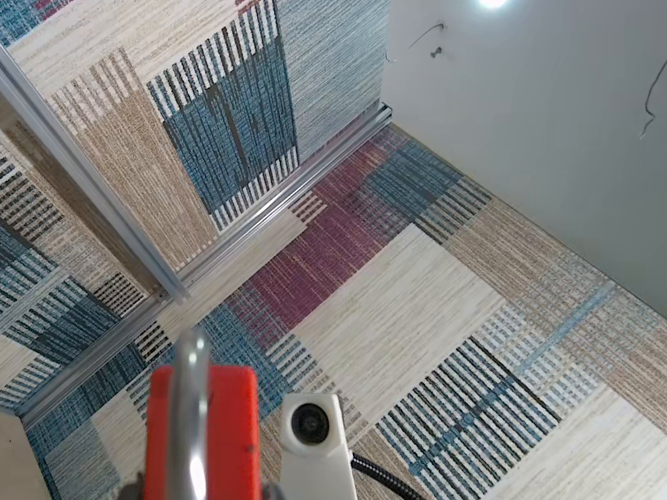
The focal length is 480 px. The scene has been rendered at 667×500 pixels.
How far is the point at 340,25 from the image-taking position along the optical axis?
0.785 metres

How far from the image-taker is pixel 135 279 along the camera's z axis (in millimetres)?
835

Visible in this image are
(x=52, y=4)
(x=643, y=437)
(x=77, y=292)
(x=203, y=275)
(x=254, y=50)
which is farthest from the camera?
(x=203, y=275)

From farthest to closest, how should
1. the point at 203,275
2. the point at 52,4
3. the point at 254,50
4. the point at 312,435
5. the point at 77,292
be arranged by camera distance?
the point at 203,275, the point at 77,292, the point at 254,50, the point at 52,4, the point at 312,435

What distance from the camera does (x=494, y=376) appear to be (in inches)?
33.11

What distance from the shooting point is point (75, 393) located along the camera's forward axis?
859mm

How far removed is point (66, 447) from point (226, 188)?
21.78 inches

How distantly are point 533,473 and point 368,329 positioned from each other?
29.4 centimetres

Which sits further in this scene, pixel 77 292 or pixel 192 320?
pixel 192 320

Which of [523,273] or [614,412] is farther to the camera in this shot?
[523,273]

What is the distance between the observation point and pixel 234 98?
28.29 inches

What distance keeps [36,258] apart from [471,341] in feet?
2.308

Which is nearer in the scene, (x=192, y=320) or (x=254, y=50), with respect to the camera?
(x=254, y=50)

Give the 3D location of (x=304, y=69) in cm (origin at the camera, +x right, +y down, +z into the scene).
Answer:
(-5.4, -27.8, 79.5)

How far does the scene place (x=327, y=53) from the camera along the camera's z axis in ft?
2.647

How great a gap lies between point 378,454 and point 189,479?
2.585 ft

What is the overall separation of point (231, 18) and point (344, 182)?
450mm

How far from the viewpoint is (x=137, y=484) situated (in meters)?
0.074

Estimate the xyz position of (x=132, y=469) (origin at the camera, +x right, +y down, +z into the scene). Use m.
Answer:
(-0.362, 0.372, 0.805)

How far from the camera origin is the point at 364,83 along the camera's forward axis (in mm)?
950

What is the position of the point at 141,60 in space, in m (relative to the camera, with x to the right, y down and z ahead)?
(-0.241, -0.224, 0.559)

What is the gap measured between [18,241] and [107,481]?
17.85 inches

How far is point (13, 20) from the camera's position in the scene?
1.375ft
